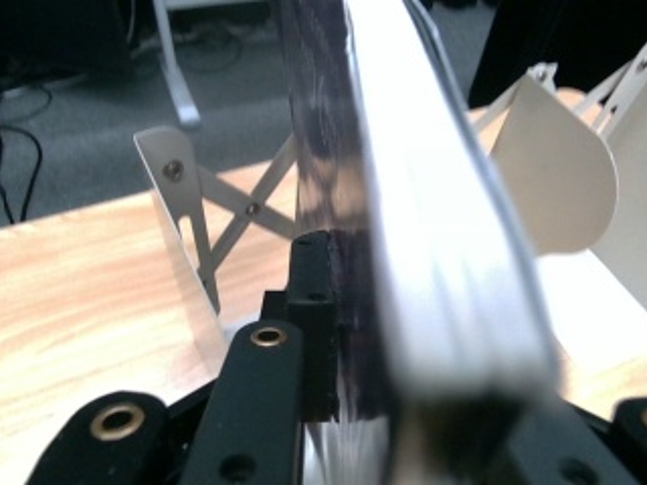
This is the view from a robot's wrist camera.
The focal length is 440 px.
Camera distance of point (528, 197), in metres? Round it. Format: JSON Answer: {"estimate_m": 0.29}
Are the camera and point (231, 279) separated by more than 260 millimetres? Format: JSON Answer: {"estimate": true}
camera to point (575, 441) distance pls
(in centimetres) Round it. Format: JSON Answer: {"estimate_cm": 6}
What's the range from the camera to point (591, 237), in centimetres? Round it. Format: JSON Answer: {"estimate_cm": 25}
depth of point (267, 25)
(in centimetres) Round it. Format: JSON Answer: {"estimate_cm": 199}
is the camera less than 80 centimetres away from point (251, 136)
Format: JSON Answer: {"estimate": false}
